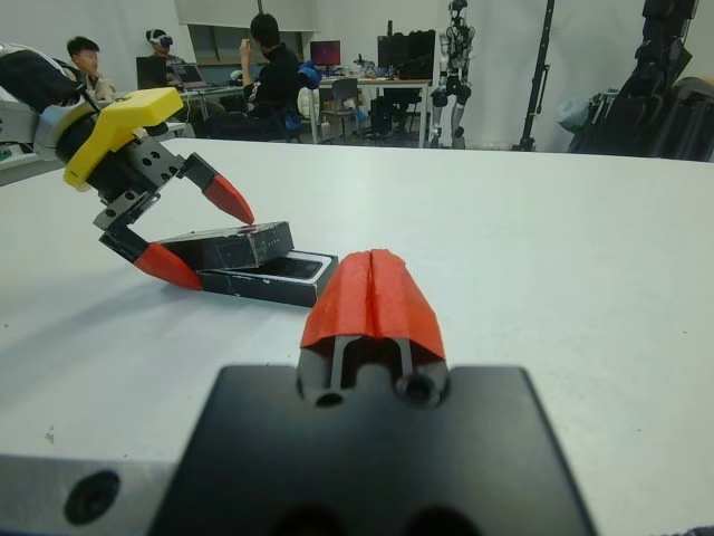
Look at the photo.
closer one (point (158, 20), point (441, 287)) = point (441, 287)
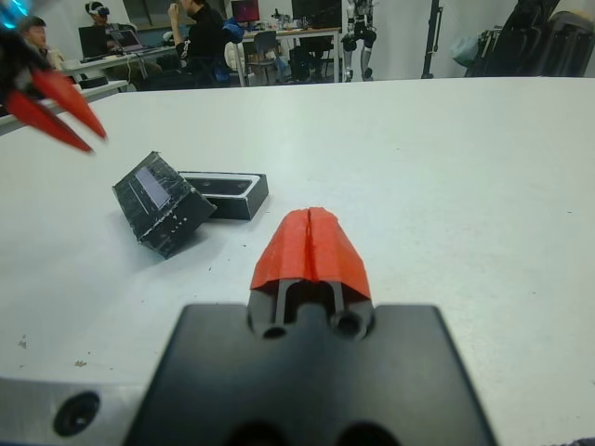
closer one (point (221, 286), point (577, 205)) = point (221, 286)
